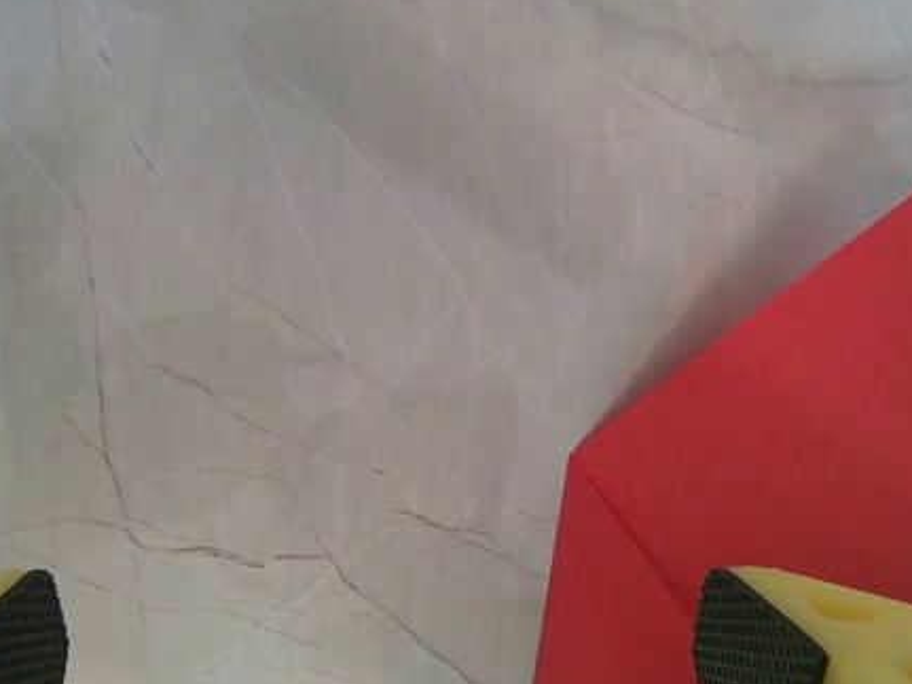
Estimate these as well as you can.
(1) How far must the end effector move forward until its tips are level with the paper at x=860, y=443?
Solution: Roughly 6.5 cm.
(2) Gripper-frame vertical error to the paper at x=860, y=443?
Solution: 2.5 cm down.
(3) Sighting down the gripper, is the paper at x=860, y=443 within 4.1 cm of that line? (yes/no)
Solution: No.
